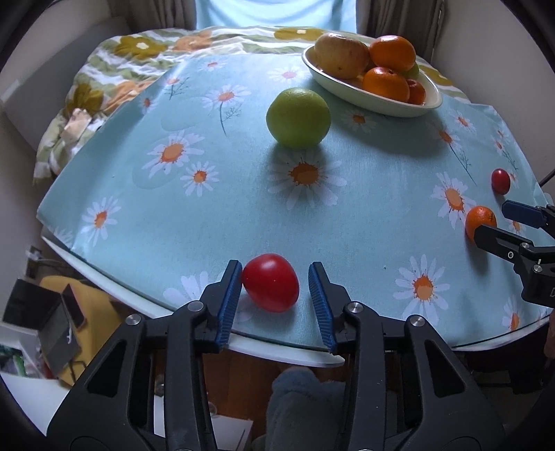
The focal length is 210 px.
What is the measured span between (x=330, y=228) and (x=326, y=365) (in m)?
0.092

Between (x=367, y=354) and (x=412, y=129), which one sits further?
(x=412, y=129)

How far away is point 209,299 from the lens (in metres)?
0.085

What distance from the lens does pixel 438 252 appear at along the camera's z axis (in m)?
0.133

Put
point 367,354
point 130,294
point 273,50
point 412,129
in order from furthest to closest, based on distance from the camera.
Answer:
1. point 273,50
2. point 412,129
3. point 130,294
4. point 367,354

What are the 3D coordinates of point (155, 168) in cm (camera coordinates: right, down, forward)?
(-11.8, -4.2, 18.2)

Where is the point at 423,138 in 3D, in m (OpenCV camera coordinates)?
(0.170, -0.084, 0.193)

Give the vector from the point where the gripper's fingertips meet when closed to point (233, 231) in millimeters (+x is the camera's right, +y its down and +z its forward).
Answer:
(-30, -20, 19)

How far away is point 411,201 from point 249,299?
150mm

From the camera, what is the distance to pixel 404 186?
16.3 centimetres

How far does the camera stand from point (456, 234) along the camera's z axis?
0.454 feet

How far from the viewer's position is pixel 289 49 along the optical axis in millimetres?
700

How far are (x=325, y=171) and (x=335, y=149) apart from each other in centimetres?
2.9

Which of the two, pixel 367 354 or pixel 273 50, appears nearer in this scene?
pixel 367 354

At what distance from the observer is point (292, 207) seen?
15.7cm

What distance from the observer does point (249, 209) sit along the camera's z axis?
0.158 meters

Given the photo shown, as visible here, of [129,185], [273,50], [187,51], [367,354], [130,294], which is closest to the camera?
[367,354]

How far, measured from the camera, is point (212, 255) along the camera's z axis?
0.141 m

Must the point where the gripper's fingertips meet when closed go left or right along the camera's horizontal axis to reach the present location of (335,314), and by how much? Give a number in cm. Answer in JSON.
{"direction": "right", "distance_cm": 2.4}

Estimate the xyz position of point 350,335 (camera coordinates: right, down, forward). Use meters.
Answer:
(0.028, 0.046, 0.067)

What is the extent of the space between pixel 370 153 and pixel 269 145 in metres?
0.095

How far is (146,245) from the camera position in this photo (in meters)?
0.145

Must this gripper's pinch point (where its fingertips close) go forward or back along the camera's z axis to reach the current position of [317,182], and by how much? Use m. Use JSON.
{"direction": "forward", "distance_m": 0.036}

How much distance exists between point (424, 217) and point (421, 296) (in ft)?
0.217

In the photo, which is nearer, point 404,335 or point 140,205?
point 404,335

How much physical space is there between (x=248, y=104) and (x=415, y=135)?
0.195 m

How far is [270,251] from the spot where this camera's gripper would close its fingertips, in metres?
0.014
